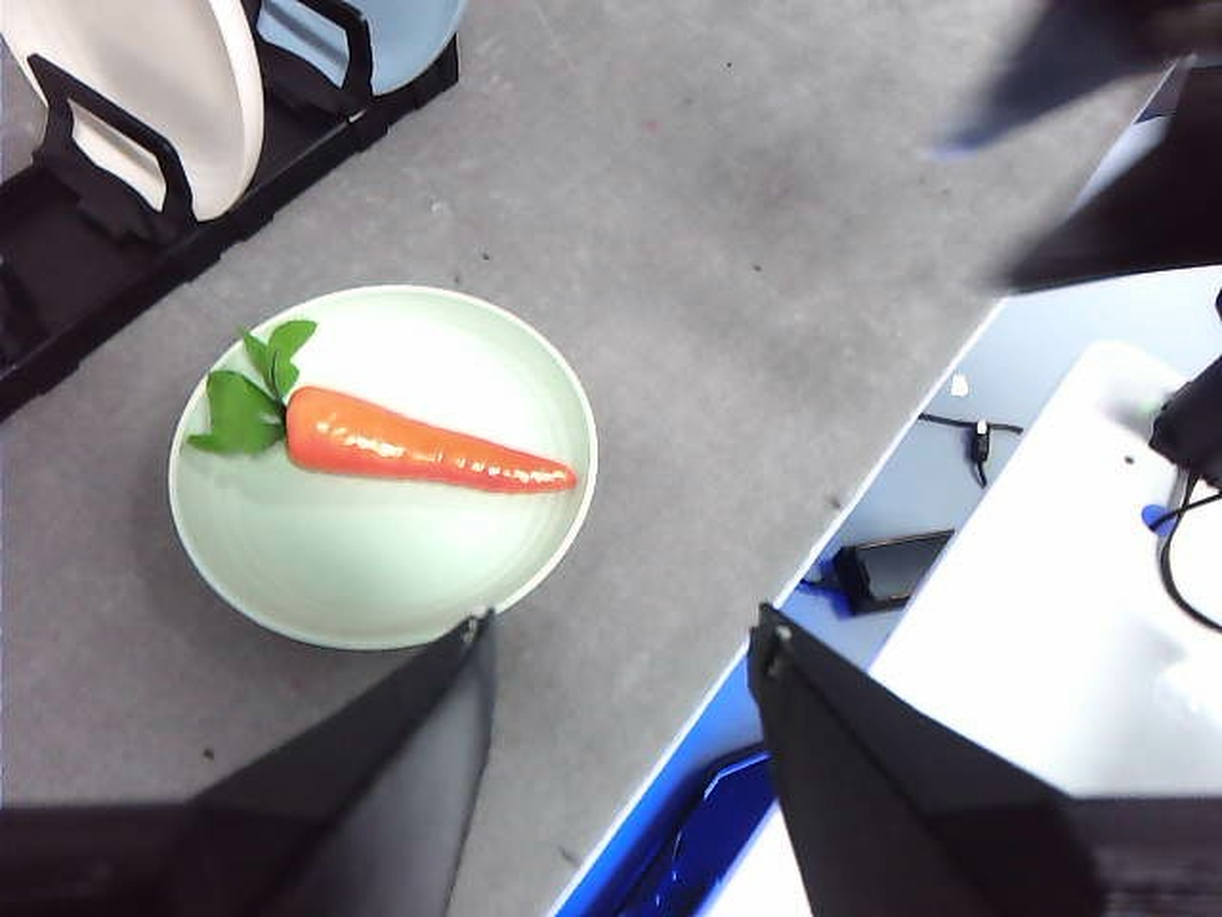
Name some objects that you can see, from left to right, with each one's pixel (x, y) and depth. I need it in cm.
black dish rack: [83, 256], 47.8 cm
beige plate: [188, 69], 44.1 cm
orange carrot: [327, 430], 41.3 cm
light green plate: [337, 560], 41.5 cm

